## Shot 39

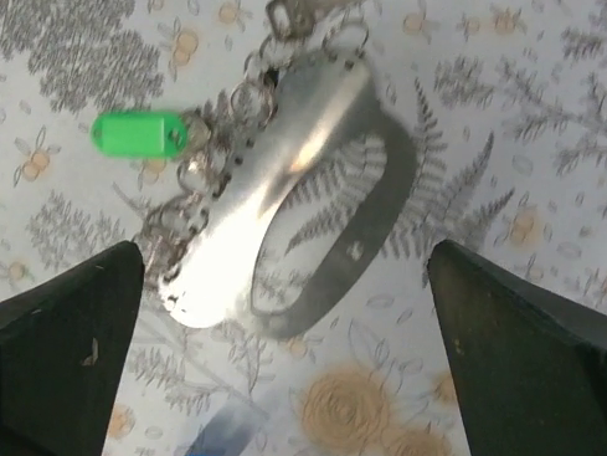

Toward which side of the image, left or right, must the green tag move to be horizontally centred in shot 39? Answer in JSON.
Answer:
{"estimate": "right"}
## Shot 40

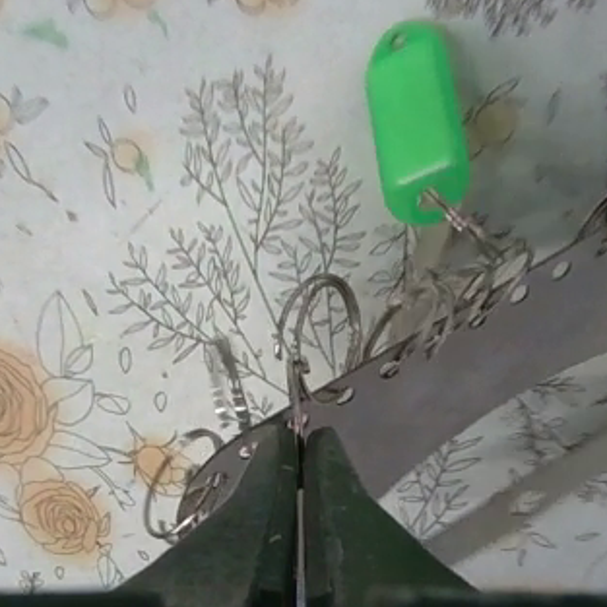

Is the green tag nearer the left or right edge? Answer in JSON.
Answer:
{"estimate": "right"}
